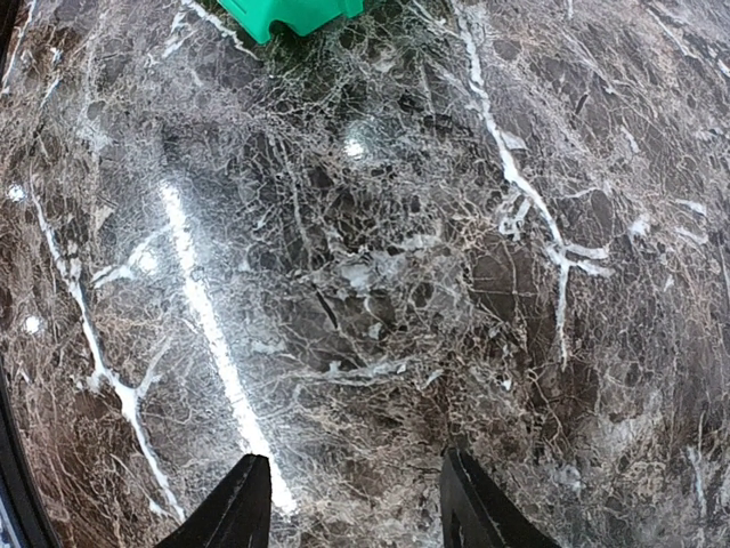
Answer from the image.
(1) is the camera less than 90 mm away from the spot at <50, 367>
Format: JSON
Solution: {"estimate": false}
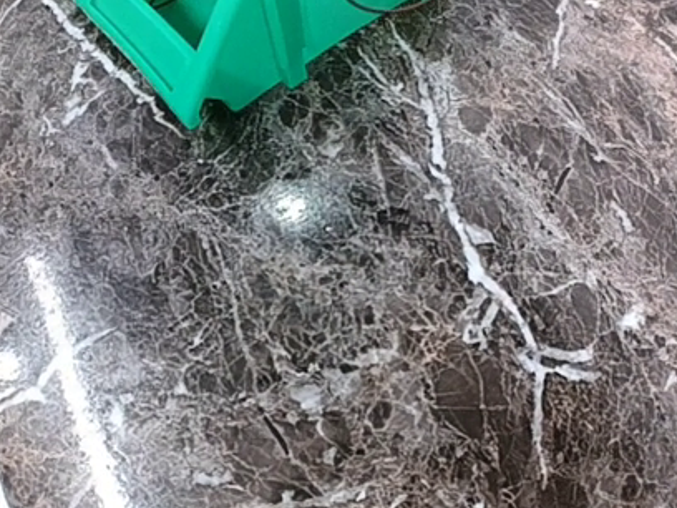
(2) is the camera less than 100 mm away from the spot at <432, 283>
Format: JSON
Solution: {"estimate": false}
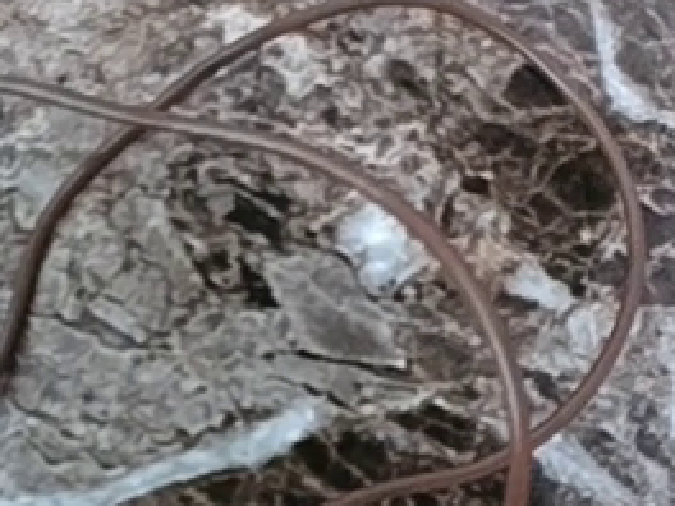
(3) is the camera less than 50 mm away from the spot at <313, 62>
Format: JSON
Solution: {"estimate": false}
